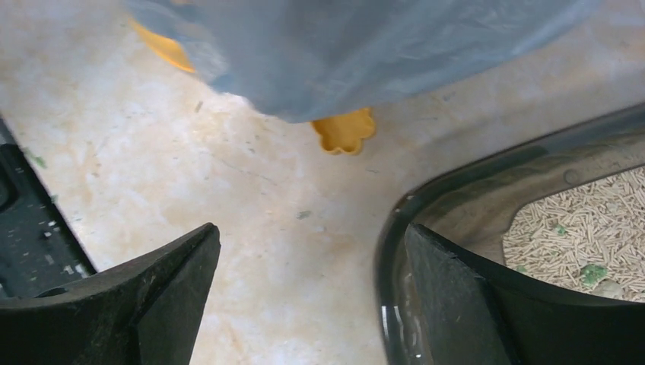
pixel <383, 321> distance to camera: 246 millimetres
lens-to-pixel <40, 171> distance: 275 millimetres
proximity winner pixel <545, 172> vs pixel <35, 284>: Pixel <545, 172>
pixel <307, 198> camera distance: 256 millimetres
